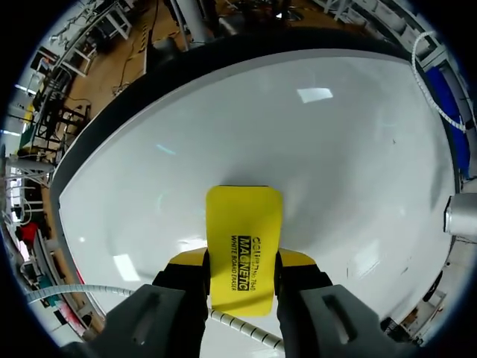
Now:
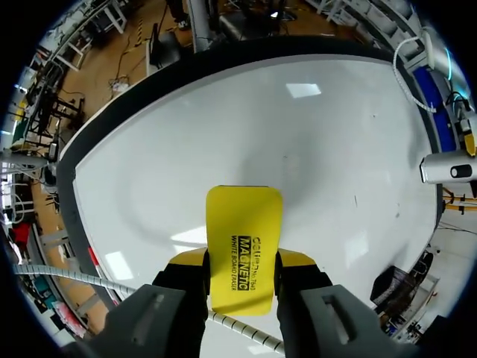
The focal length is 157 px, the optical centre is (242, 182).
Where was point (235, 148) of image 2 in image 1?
[171, 210]
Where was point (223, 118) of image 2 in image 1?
[158, 169]
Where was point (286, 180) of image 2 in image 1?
hidden
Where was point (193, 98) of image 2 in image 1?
[131, 138]
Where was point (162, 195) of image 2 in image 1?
[115, 247]
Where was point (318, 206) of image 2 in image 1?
hidden
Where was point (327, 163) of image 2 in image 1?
[308, 232]
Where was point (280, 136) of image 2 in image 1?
hidden
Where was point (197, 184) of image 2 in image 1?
[140, 246]
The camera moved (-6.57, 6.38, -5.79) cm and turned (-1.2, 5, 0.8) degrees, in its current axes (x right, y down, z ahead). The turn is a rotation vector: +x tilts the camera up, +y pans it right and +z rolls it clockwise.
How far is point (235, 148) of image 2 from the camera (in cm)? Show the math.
Same point in image 1: (171, 210)
Lens distortion: too large to triangulate
Depth: about 18.1 cm
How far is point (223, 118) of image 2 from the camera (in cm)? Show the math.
Same point in image 1: (158, 169)
Lens distortion: too large to triangulate
Depth: about 18.0 cm
